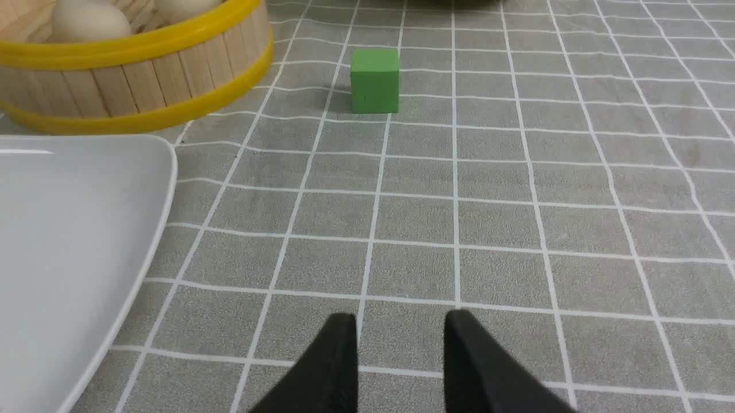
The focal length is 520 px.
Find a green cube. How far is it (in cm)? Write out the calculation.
Position in the image: (375, 80)
Edge pixels: (374, 48), (374, 113)
Size in pixels = 113 − 48 = 65 px
Real size ≈ 4.6 cm
Depth = focal length × real size ÷ size in pixels = 520 × 4.6 ÷ 65 = 36.8 cm
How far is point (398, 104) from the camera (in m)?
0.366
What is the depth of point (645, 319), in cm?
24.5
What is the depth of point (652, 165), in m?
0.326
